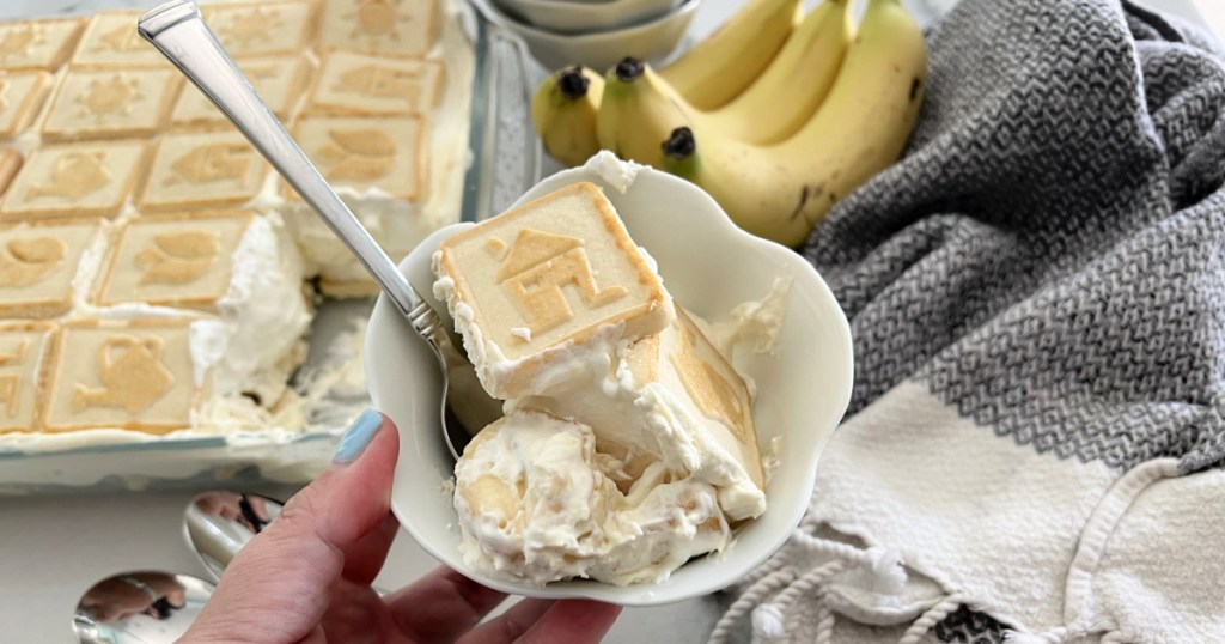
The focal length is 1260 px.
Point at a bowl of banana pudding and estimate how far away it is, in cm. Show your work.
Pixel: (615, 392)
Edges: (402, 432), (851, 344)
Apparent size = sqrt((851 - 402)^2 + (432 - 344)^2) = 458 px
Actual size ≈ 11.7 cm
Depth = focal length * actual size / apparent size = 1260 * 11.7 / 458 = 32.2 cm
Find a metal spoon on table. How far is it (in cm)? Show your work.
Pixel: (140, 607)
Edges: (72, 621), (212, 593)
Apparent size = sqrt((212 - 72)^2 + (621 - 593)^2) = 143 px
Actual size ≈ 4.8 cm
Depth = focal length * actual size / apparent size = 1260 * 4.8 / 143 = 42.3 cm
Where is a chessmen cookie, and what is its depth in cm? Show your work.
Pixel: (548, 290)
Edges: (455, 319), (646, 260)
Apparent size = sqrt((646 - 455)^2 + (319 - 260)^2) = 200 px
Actual size ≈ 5.1 cm
Depth = focal length * actual size / apparent size = 1260 * 5.1 / 200 = 32.1 cm
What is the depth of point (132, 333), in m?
0.469
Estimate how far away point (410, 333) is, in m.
0.352
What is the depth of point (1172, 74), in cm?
46.4
